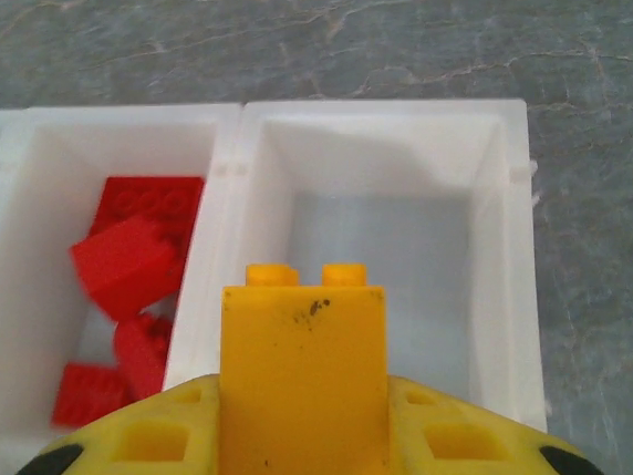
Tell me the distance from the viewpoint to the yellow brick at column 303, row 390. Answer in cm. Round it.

Somewhere near 8 cm.

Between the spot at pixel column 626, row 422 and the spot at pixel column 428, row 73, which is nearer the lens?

The spot at pixel column 626, row 422 is closer to the camera.

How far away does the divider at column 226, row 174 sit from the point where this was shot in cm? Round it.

About 19 cm from the camera.

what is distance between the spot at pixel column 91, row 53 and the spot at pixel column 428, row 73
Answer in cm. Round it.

Around 27 cm.

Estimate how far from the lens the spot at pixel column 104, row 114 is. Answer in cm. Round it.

21 cm or so.

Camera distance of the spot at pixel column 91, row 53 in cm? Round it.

Roughly 34 cm.

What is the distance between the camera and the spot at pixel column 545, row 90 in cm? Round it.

That's 26 cm.

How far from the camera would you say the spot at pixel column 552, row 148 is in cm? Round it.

Around 25 cm.

